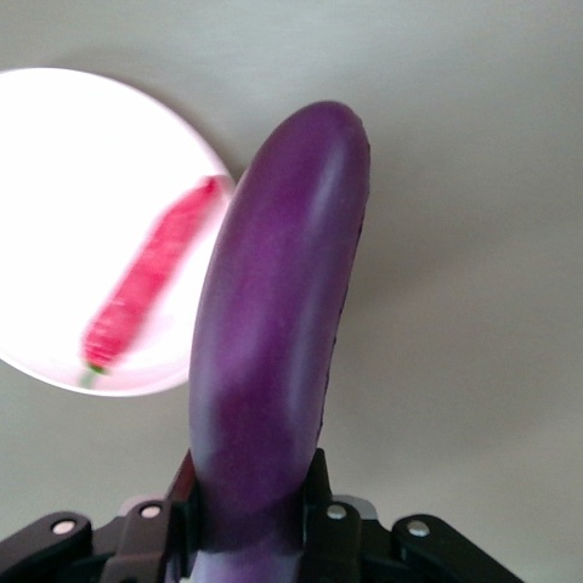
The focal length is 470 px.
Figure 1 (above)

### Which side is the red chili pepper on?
left

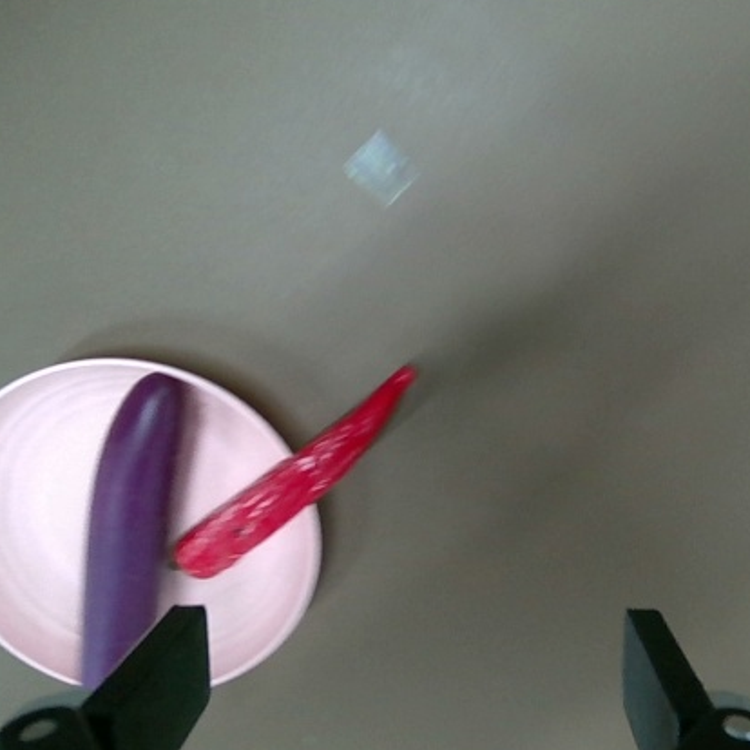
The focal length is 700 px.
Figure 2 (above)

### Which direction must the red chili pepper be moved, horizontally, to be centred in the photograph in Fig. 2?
right

